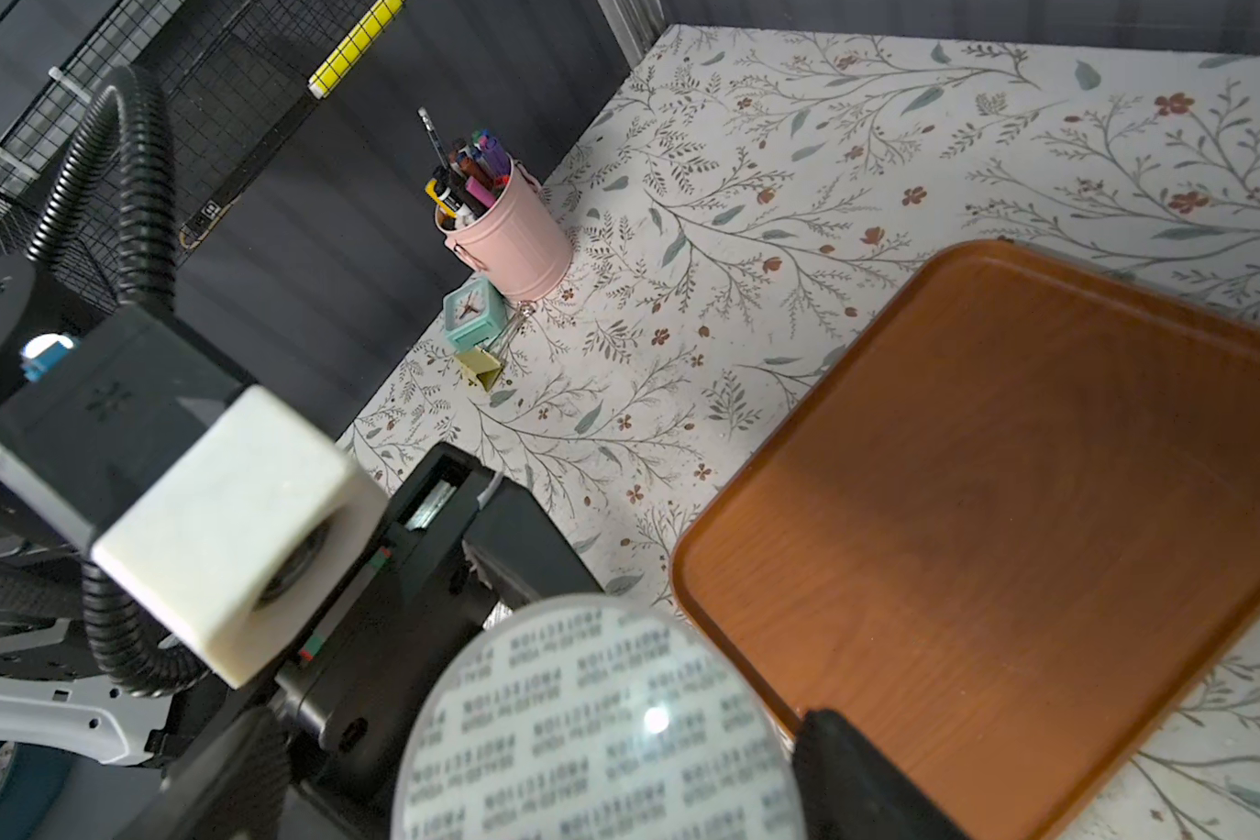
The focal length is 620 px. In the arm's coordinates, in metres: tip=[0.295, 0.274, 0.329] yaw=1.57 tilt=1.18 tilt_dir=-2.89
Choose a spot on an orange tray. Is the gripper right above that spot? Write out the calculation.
Orange tray: at (1066, 469)
Where the gripper would land: (551, 748)
Error right in the image ≈ 0.146 m
Error up in the image ≈ 0.155 m
Image right, in the arm's axes = (cos(yaw), sin(yaw)) = (cos(1.57), sin(1.57)) = (0.001, 1.000)
Image up, in the arm's axes = (-sin(yaw), cos(yaw)) = (-1.000, 0.001)
Move = error right * image right + error up * image up = 0.146 * (0.001, 1.000) + 0.155 * (-1.000, 0.001) = (-0.155, 0.146) m
Goal = tip + move = (0.295, 0.274) + (-0.155, 0.146) = (0.140, 0.420) m
Distance to move = sqrt((-0.155)^2 + 0.146^2) = 0.213 m
Lined up (within 0.02 m)? 0.213 >= 0.02, so no
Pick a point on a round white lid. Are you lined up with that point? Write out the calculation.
Round white lid: at (596, 809)
Where the gripper would land: (551, 748)
Error right in the image ≈ 0.014 m
Error up in the image ≈ -0.009 m
Image right, in the arm's axes = (cos(yaw), sin(yaw)) = (cos(1.57), sin(1.57)) = (0.001, 1.000)
Image up, in the arm's axes = (-sin(yaw), cos(yaw)) = (-1.000, 0.001)
Move = error right * image right + error up * image up = 0.014 * (0.001, 1.000) + (-0.009) * (-1.000, 0.001) = (0.009, 0.014) m
Goal = tip + move = (0.295, 0.274) + (0.009, 0.014) = (0.304, 0.288) m
Distance to move = sqrt(0.009^2 + 0.014^2) = 0.017 m
Lined up (within 0.02 m)? 0.017 < 0.02, so yes
